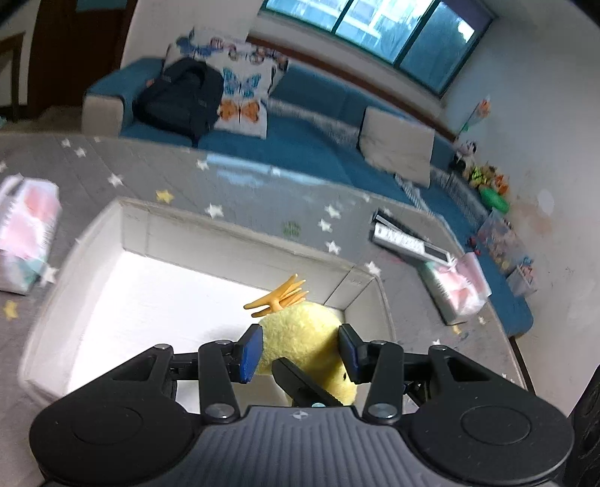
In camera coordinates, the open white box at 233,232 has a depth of 25.3 cm.
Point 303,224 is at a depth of 41.9 cm.
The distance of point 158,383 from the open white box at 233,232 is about 19.8 cm.
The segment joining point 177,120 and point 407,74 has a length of 222.4 cm.
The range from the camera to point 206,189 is 38.1 cm.
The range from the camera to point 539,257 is 142.7 cm.
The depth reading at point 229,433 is 5.2 cm.
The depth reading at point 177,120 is 95.3 cm.
